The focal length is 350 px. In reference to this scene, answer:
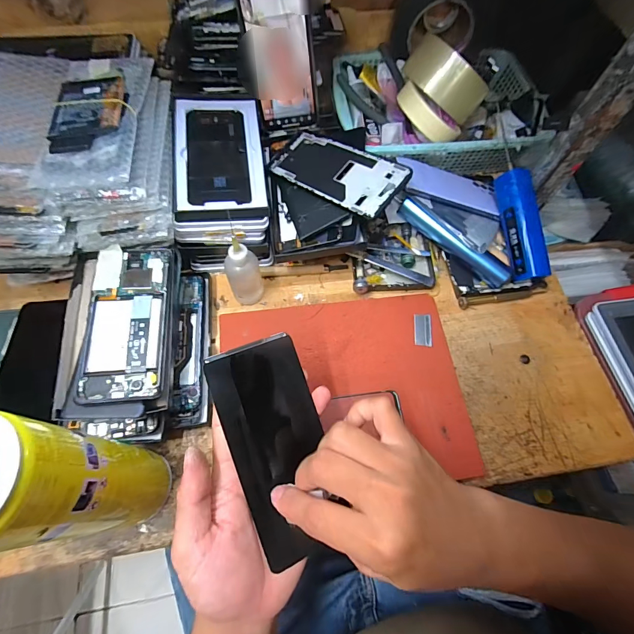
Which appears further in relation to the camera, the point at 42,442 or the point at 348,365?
the point at 348,365

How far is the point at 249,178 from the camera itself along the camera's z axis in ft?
1.279

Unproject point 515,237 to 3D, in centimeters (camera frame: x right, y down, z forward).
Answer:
(23.1, -9.3, 41.0)

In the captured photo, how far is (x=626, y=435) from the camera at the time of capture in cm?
35.8

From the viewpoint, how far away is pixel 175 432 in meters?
0.352

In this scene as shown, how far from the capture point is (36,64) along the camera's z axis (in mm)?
369

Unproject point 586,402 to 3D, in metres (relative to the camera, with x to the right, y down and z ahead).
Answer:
(0.285, 0.091, 0.373)

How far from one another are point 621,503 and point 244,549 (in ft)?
1.612

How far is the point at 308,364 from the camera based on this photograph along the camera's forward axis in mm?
385

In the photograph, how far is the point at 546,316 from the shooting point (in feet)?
1.371

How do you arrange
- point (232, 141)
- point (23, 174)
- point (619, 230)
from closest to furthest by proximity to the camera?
point (23, 174), point (232, 141), point (619, 230)

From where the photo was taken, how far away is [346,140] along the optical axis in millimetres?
412

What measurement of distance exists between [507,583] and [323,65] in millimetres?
586

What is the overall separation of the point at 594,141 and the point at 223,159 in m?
0.384

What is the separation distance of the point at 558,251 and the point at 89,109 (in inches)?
25.49

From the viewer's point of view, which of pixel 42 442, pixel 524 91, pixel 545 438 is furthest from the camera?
pixel 524 91

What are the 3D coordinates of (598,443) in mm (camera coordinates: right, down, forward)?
(288, 129, 359)

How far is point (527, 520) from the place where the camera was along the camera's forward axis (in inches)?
9.77

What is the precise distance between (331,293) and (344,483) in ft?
0.807

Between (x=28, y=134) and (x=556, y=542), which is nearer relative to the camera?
(x=556, y=542)

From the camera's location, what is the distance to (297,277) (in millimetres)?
434

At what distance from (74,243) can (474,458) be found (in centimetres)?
45.1

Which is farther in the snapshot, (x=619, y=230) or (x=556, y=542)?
(x=619, y=230)
